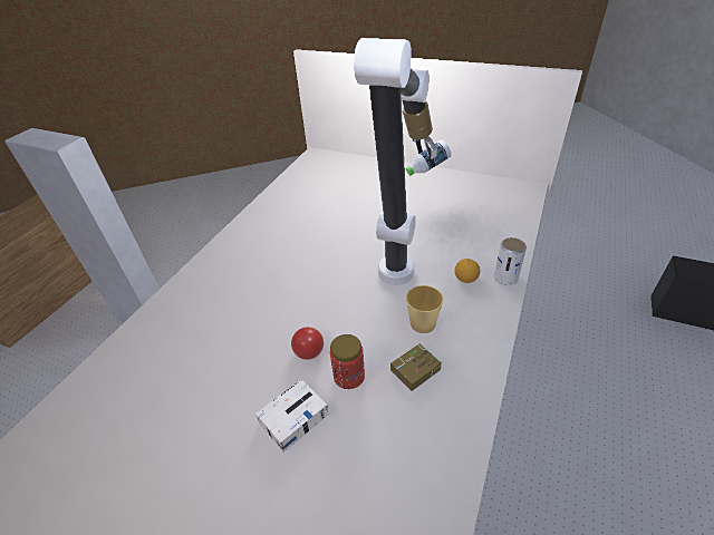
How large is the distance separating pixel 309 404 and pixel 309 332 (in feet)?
0.566

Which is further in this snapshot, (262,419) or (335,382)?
(335,382)

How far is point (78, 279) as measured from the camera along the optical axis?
240.9 centimetres

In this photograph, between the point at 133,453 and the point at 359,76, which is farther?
the point at 133,453

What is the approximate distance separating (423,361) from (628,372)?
1.328m

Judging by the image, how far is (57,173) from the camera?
1.602 meters

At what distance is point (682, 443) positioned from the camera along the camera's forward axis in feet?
5.348

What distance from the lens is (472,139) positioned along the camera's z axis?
159.9cm

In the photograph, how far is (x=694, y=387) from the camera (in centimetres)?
179.6

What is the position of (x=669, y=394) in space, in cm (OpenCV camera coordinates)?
(126.1, 51.0, 178.0)

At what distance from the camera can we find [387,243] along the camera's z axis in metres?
1.184

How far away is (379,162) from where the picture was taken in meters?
0.974

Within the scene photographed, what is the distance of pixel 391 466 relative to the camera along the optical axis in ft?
2.844

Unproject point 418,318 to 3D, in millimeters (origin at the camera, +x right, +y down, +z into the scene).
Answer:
(149, 122, 1064)

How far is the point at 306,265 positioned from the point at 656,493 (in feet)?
4.655

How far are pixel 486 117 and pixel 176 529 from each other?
1.456 m

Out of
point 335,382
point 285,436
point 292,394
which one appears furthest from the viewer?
point 335,382
